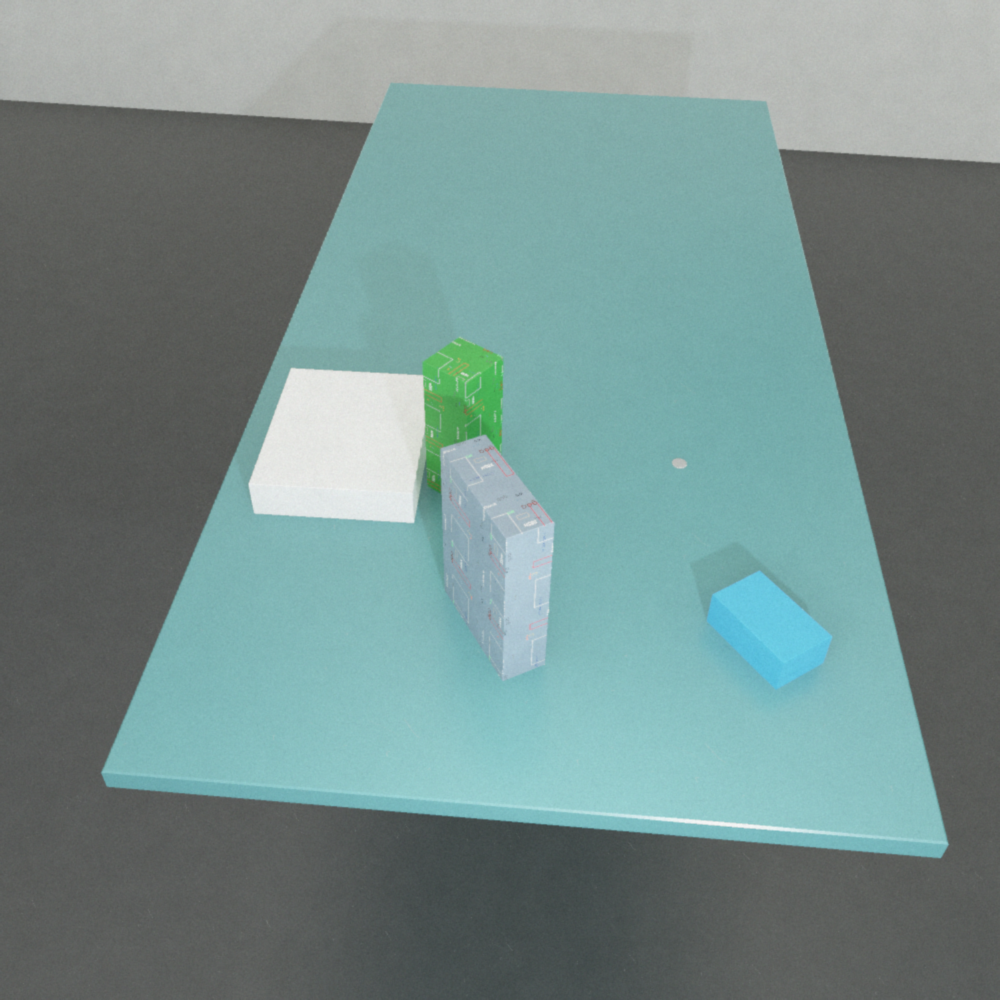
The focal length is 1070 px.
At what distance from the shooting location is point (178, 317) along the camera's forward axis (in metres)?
3.40

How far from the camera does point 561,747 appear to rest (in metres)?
1.14

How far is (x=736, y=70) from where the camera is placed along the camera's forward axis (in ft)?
13.75

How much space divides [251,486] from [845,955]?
1366 millimetres

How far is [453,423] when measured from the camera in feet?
4.37

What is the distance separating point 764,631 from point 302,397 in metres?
0.71

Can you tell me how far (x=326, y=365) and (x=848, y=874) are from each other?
1359mm

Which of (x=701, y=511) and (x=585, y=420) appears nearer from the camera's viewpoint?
(x=701, y=511)

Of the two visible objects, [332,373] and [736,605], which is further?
[332,373]

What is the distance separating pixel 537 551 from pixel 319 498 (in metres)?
0.40

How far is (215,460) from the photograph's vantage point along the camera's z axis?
2.89m

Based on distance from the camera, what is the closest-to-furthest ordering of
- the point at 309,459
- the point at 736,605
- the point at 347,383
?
1. the point at 736,605
2. the point at 309,459
3. the point at 347,383

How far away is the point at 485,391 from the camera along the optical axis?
4.316ft

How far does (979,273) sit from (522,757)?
319.4cm

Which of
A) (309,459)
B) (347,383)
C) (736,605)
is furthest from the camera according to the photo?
(347,383)

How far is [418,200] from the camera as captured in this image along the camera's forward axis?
2047 millimetres

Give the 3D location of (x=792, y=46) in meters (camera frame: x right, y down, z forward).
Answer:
(1.124, -1.743, 4.108)

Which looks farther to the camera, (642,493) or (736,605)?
(642,493)

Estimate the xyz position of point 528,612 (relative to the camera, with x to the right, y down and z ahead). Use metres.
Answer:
(0.030, 0.120, 1.143)

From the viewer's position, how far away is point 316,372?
1542 mm

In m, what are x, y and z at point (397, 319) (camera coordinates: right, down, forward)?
(-0.167, -0.294, 1.742)

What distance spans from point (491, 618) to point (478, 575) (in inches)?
1.95

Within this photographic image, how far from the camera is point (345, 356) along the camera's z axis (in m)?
1.66
